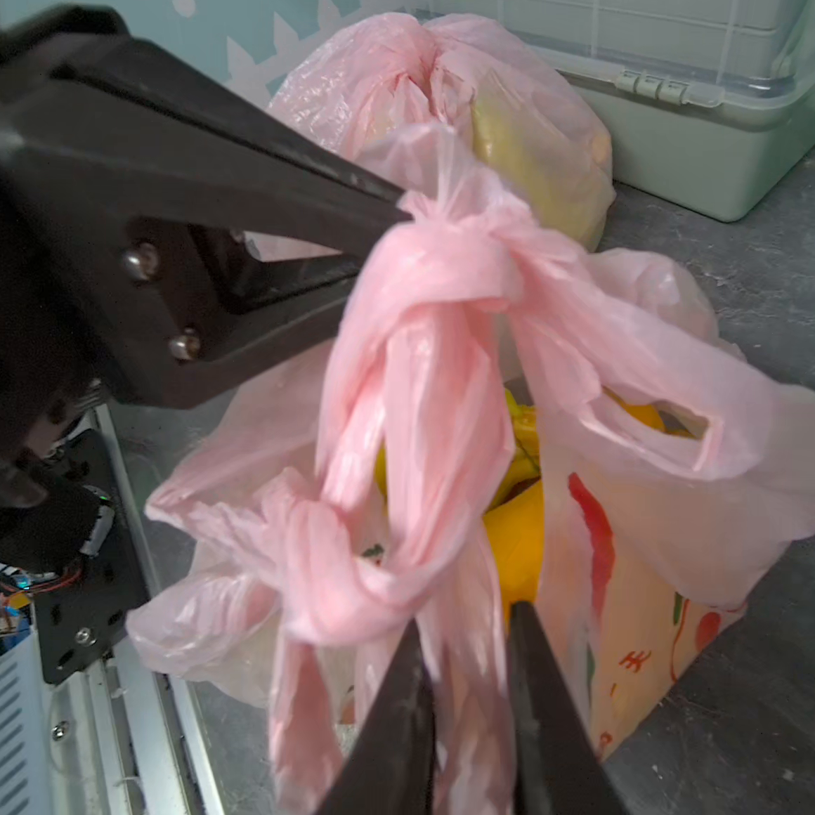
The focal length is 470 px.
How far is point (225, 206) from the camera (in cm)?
8.9
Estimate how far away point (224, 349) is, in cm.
11.4
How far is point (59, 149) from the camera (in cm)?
7.8
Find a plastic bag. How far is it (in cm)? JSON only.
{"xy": [390, 74], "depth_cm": 28.5}
